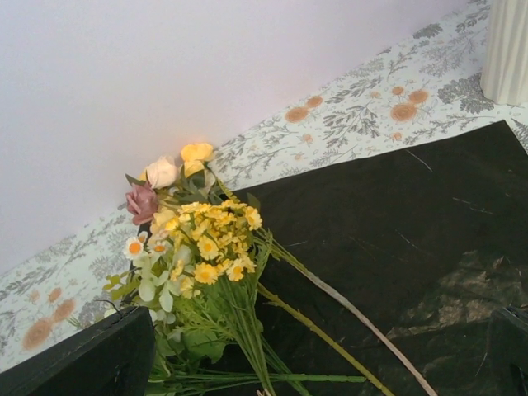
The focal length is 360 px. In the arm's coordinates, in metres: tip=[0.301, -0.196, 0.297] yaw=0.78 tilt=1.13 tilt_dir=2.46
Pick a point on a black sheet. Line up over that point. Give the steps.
Black sheet: at (433, 226)
Going straight down, the gripper lands: below the picture
Error right in the picture: about 0.069 m
Error up in the picture: about 0.205 m
Picture right, in the arm's axes = (cos(yaw), sin(yaw)) = (cos(0.78), sin(0.78)) = (0.711, 0.703)
Picture up, in the arm's axes = (-sin(yaw), cos(yaw)) = (-0.703, 0.711)
Move = error right * picture right + error up * picture up = 0.069 * (0.711, 0.703) + 0.205 * (-0.703, 0.711) = (-0.095, 0.194) m
Target = tip + move = (0.301, -0.196) + (-0.095, 0.194) = (0.206, -0.002) m
Length of the move = sqrt((-0.095)^2 + 0.194^2) = 0.216 m
Lined up already (within 0.02 m)? 0.216 >= 0.02, so no
